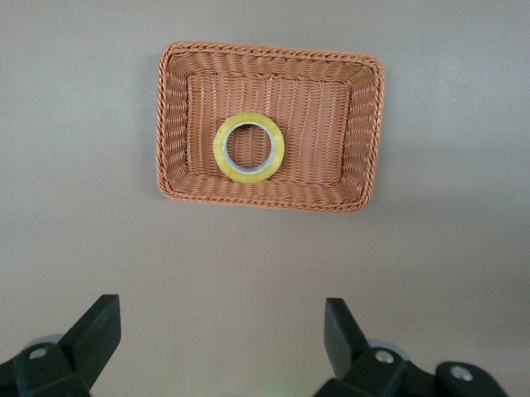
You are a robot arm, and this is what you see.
In the gripper frame, how far must I translate up or down so I'm aligned with the basket near (269, 52)? -> 22.9 cm up
Left or right of the gripper: the basket near (269, 52)? -> right
What's the depth of the basket near (269, 52) in this frame? -> 52.5 cm
